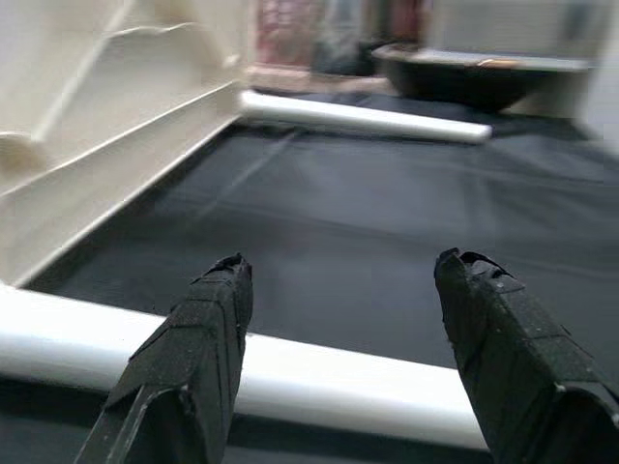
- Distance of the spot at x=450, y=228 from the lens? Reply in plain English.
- The range from the camera to the spot at x=450, y=228 is 0.337 metres.
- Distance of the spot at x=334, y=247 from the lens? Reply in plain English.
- The range from the camera to the spot at x=334, y=247 is 0.301 metres.
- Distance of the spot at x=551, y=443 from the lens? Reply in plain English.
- The range from the camera to the spot at x=551, y=443 is 0.062 metres.
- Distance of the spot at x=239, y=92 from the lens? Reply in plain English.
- The range from the camera to the spot at x=239, y=92 is 0.527 metres.
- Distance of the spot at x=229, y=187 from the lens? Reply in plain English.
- The range from the camera to the spot at x=229, y=187 is 0.377 metres.
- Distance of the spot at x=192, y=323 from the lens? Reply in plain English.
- The range from the camera to the spot at x=192, y=323 is 0.071 metres.
